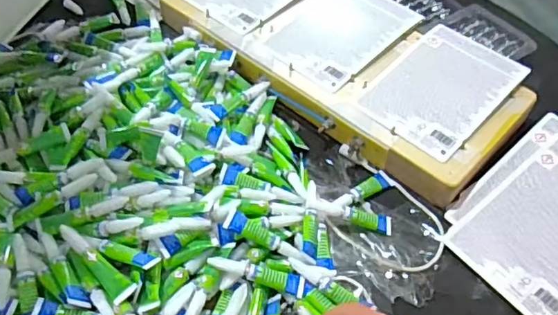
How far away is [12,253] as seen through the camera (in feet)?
1.398

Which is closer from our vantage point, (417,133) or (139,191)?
(139,191)

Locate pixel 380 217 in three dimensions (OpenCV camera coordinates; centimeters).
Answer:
(9.5, 5.6, 49.9)

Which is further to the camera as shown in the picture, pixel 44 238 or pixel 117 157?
pixel 117 157

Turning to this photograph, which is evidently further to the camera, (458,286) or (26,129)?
(26,129)

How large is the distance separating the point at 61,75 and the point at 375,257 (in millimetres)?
391

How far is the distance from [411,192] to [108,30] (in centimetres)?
41.0

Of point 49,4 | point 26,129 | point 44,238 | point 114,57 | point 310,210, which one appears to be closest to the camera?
point 44,238

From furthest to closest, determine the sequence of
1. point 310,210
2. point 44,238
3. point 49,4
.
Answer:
point 49,4 → point 310,210 → point 44,238

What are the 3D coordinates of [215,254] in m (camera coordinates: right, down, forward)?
(-0.054, 0.083, 0.455)

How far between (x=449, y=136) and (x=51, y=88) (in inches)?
16.46

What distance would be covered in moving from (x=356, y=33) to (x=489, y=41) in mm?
189

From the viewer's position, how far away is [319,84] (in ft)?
1.863

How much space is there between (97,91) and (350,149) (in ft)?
0.855

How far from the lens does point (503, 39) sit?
2.207 feet

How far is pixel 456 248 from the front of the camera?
48.5 centimetres

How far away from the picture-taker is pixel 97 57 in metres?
0.610

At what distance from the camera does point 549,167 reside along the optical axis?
1.681 feet

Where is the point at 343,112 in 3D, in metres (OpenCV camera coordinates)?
(0.066, -0.046, 0.546)

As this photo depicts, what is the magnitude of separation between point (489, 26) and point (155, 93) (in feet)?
1.393

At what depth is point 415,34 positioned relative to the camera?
2.022 ft

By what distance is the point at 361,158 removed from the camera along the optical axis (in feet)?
1.784

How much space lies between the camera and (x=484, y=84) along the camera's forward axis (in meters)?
0.557
